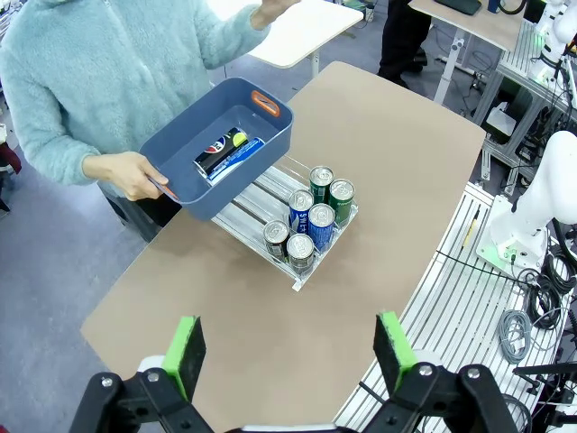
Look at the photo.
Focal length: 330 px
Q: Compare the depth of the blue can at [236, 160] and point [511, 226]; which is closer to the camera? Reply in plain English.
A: It's the blue can at [236, 160].
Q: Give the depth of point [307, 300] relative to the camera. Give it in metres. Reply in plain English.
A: About 0.693 metres.
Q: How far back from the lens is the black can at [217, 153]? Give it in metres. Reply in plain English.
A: Around 0.645 metres.
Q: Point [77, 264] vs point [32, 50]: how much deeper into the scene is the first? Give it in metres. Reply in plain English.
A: Depth difference is 1.278 metres.
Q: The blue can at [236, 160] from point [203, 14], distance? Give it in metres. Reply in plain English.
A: About 0.408 metres apart.
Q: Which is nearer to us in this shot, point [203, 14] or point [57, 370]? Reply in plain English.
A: That's point [203, 14].
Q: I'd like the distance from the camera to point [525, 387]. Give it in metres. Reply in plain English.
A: Estimated at 0.648 metres.
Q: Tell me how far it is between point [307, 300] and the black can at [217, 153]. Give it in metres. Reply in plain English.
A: Estimated: 0.367 metres.
